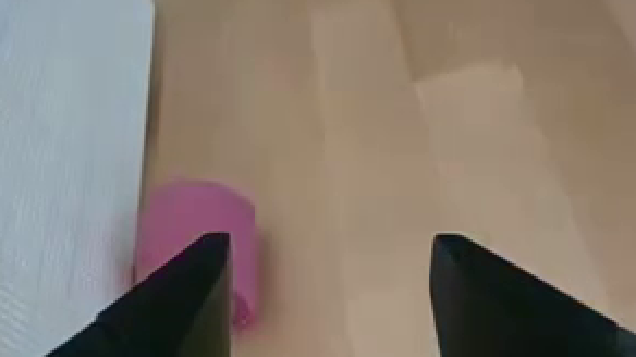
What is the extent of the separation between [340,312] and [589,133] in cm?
13.2

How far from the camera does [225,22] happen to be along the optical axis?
18.16 inches

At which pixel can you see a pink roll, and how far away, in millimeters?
(190, 212), 301 millimeters

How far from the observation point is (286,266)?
335mm

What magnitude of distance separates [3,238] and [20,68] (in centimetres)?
7.6

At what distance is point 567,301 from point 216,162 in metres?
0.316

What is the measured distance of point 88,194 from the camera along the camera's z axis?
0.331 meters

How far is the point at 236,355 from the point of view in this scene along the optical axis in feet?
1.035

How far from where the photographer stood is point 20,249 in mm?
269

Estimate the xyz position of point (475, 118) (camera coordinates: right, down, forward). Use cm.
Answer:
(7.4, -2.9, 34.0)

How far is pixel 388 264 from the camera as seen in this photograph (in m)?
0.316

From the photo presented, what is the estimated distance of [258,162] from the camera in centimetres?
37.8

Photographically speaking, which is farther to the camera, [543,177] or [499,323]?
[543,177]

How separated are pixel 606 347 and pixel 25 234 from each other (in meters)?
0.249

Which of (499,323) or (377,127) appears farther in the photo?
(377,127)

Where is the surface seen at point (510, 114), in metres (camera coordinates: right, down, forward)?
(0.088, -0.030, 0.335)

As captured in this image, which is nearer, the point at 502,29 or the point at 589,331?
the point at 589,331

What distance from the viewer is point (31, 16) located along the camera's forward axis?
0.308m
